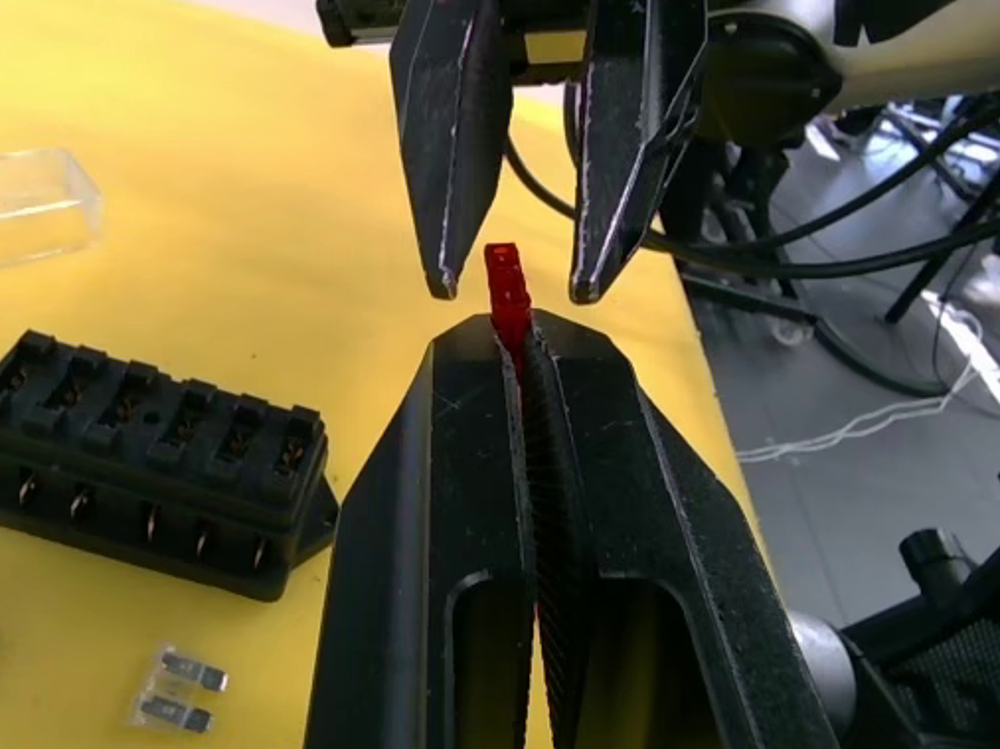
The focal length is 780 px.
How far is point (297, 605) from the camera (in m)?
0.217
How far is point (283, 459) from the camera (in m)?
0.213
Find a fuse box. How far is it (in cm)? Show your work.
Position in the image: (137, 459)
Endpoints: (118, 559), (169, 376)
Size in the image = √((169 - 118)² + (559 - 376)²) = 190 px
Physical size ≈ 5.0 cm
Distance from the camera = focal length × physical size / size in the image = 780 × 5.0 / 190 = 20.5 cm
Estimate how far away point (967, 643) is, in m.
0.562
